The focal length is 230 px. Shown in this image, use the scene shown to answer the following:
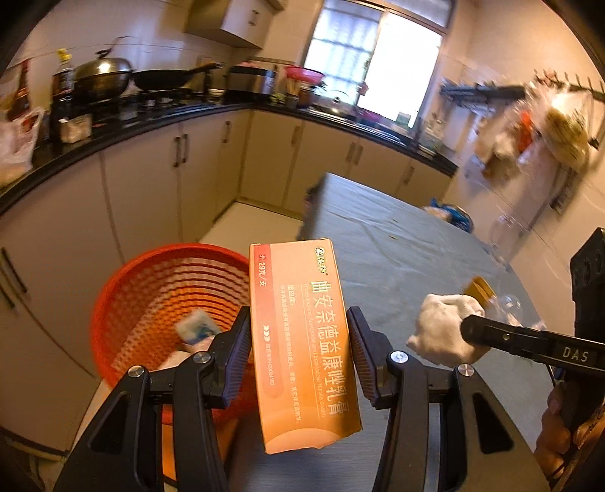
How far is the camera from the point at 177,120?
67.1 cm

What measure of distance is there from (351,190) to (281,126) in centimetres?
107.1

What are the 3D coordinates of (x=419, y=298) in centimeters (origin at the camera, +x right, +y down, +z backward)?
(17.6, 6.9, -31.0)

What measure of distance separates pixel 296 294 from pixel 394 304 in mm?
224

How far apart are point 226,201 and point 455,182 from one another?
1.586m

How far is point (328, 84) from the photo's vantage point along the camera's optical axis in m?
1.636

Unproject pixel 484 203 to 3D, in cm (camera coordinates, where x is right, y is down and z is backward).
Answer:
(98.0, -26.0, -93.5)

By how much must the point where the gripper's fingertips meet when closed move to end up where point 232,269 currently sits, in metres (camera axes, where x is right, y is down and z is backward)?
(-0.084, -0.014, -0.145)

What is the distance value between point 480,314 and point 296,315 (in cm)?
15.1

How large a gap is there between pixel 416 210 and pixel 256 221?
47.86 inches

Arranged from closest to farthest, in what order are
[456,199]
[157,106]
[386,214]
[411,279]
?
[411,279] < [386,214] < [157,106] < [456,199]

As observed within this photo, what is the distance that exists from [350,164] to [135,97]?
4.449 feet

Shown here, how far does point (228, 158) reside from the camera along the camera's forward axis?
1283 millimetres

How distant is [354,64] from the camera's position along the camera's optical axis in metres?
1.491

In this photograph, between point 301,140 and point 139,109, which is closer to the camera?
point 139,109

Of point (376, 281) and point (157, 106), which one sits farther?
point (157, 106)

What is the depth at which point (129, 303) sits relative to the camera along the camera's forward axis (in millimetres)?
218

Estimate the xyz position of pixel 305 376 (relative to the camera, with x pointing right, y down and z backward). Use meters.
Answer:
(0.002, 0.055, -0.092)

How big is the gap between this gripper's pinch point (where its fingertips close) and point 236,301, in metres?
0.190

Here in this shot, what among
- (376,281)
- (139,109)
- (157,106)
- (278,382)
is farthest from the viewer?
(157,106)

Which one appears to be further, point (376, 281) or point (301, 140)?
point (301, 140)

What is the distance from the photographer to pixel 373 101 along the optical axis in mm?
1625

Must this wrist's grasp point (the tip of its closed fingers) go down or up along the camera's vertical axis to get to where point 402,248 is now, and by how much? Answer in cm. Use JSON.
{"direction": "up", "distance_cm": 4.1}

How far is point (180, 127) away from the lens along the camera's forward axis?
71.6 centimetres

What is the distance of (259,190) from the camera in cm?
166.8

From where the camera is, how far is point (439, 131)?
147.3 cm

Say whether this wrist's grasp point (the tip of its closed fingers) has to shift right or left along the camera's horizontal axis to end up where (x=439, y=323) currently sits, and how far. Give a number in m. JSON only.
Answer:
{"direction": "right", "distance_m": 0.103}
